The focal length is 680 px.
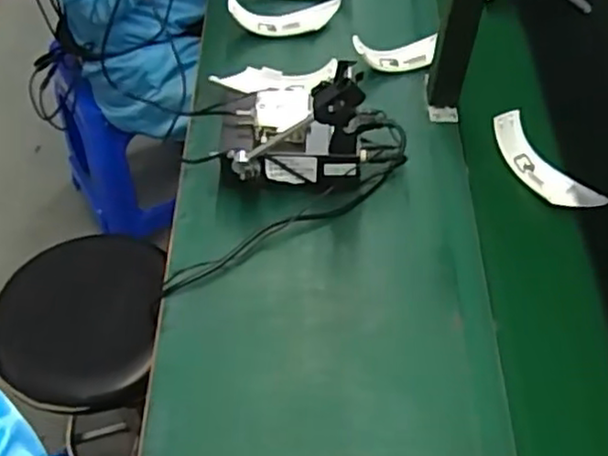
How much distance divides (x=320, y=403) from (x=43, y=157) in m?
1.47

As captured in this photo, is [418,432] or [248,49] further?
[248,49]

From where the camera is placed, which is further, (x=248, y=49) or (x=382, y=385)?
(x=248, y=49)

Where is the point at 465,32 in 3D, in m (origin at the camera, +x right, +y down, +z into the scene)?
(0.219, -0.264, 0.930)

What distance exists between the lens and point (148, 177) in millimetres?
1961

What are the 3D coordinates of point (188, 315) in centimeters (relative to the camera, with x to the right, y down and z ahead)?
(-13.4, 10.1, 77.6)

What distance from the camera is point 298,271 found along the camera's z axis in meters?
0.83

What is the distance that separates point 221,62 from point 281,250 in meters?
0.35

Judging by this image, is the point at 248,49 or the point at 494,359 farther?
the point at 248,49

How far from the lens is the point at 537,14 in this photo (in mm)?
1163

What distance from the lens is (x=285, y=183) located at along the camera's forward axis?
2.889 ft

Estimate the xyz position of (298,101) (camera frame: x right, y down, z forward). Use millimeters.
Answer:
(-7, -156, 839)

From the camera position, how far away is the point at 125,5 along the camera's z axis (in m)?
1.20

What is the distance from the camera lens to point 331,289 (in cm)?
81.6

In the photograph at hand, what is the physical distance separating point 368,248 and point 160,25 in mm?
631

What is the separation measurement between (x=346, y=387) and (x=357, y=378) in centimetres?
1.7

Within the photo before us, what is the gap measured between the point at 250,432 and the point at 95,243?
0.56 meters

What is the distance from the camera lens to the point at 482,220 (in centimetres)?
94.9

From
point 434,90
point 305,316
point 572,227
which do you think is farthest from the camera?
point 434,90

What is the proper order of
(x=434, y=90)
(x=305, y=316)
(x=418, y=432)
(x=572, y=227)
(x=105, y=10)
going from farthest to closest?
(x=105, y=10) > (x=434, y=90) > (x=572, y=227) > (x=305, y=316) > (x=418, y=432)

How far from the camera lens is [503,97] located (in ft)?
3.40

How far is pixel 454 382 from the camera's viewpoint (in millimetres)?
730
